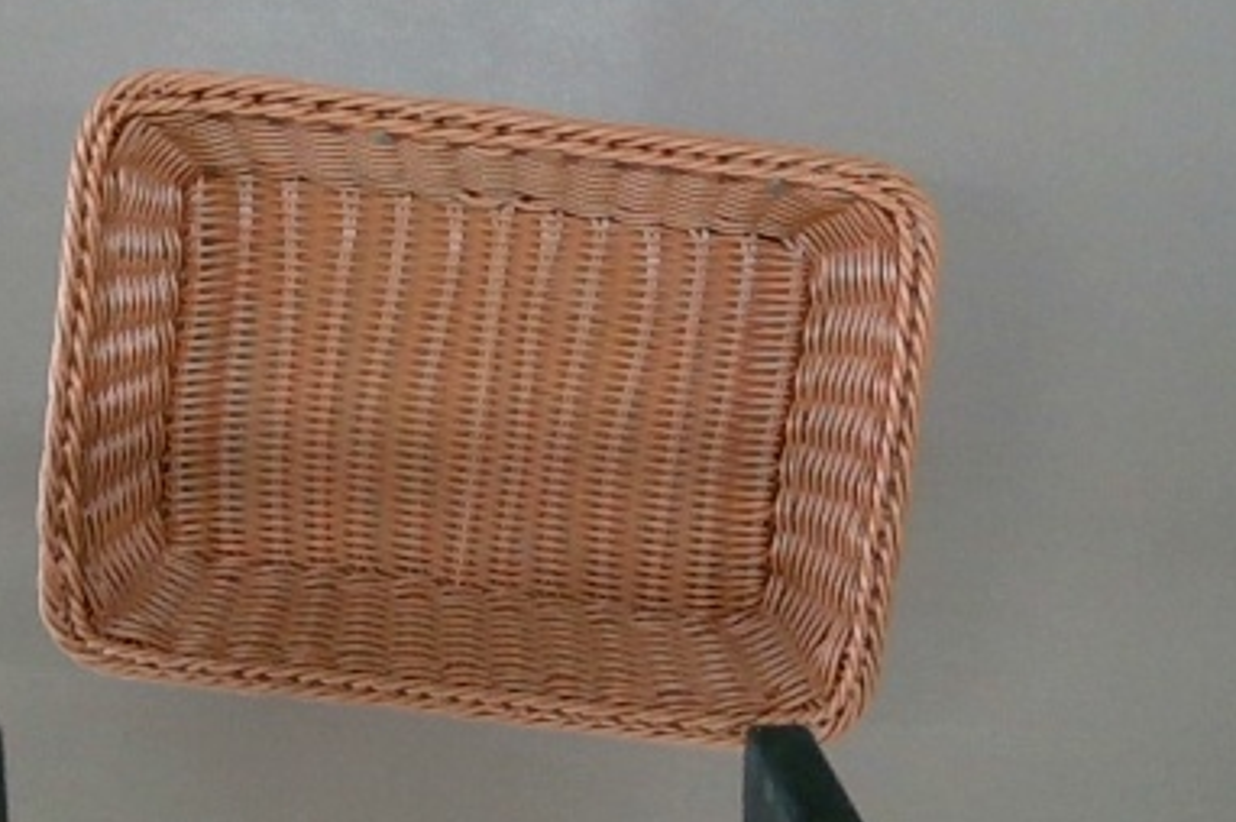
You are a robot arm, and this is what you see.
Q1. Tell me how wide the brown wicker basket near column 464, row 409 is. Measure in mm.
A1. 240 mm

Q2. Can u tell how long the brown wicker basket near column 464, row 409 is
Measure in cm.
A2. 34.1 cm

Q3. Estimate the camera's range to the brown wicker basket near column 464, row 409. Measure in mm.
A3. 557 mm

